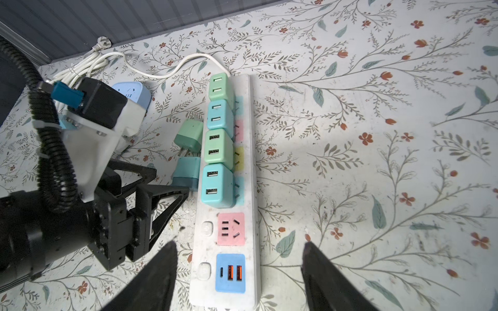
Hit the round blue socket hub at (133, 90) sideways toward the nearest side edge of the frame. Which way is that, right or left?
[A] right
[B] left
[B]
From the camera's viewpoint, would 'go left of the plug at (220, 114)' be a good hint for finding the round blue socket hub?
[A] no
[B] yes
[B]
If a function returns true when its first argument is nearer the camera, does `check(the free pink socket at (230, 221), the round blue socket hub)` return true?
[A] no
[B] yes
[B]
Suppose the image is rotated 180 degrees. Which of the plug or the free pink socket would end up nearer the top edge?
[A] the free pink socket
[B] the plug
[A]
